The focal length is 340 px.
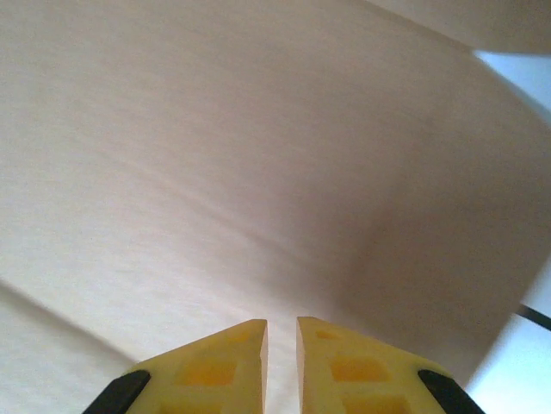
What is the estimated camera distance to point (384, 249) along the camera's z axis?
0.122 metres

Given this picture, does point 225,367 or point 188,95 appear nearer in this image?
point 225,367

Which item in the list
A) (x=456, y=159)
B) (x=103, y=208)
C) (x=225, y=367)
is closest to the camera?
(x=225, y=367)

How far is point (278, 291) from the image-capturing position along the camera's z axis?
12.8 cm

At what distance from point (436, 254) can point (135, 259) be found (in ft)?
0.374

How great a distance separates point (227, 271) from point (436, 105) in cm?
9.6

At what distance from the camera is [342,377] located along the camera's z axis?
70 mm

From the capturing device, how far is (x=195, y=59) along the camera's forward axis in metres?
0.127

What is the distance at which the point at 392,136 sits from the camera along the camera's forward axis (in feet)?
0.389

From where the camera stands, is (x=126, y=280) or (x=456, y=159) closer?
(x=456, y=159)

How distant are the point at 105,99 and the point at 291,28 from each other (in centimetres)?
7.7

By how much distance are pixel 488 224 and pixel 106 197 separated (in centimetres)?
14.3

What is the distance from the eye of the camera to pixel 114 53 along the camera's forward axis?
13.2 cm

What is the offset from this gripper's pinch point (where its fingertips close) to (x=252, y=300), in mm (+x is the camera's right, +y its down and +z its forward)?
(-11, 0, 37)

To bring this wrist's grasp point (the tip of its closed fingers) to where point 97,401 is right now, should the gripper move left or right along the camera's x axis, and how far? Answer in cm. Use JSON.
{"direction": "left", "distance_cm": 3.2}

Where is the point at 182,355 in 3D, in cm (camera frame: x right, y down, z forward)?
(-1.9, 3.0, 7.0)

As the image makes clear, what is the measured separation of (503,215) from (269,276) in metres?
0.084

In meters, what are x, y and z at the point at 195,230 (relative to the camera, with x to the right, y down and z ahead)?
(-0.031, 0.008, 0.131)

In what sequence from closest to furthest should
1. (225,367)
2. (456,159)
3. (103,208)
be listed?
(225,367) → (456,159) → (103,208)

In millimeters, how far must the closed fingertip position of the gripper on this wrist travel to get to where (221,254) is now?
47

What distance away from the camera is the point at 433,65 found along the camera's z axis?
0.377 ft

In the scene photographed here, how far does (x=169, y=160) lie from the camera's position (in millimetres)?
131

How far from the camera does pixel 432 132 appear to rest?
117 millimetres

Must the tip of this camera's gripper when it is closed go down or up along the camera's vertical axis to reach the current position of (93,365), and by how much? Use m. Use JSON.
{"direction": "down", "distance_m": 0.030}

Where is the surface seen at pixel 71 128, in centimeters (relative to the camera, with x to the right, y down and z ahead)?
(-8.2, -3.3, 13.6)

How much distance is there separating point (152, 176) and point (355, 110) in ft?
0.264
